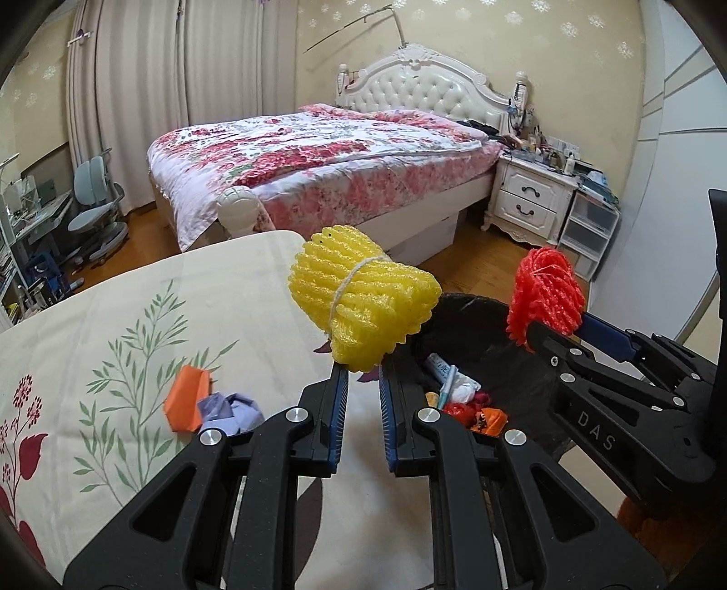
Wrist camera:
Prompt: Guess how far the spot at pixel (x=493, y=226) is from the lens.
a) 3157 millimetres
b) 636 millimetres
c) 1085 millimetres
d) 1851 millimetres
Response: d

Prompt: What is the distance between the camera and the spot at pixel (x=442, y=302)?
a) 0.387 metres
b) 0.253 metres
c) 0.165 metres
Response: a

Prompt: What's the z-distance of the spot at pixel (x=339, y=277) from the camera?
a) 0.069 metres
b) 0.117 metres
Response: b

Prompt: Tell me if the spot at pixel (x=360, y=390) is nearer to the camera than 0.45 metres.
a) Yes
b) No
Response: a

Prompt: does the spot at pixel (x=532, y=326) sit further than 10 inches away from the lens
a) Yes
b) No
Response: b

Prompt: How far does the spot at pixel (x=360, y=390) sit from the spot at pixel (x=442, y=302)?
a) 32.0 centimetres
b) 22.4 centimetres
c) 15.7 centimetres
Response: b

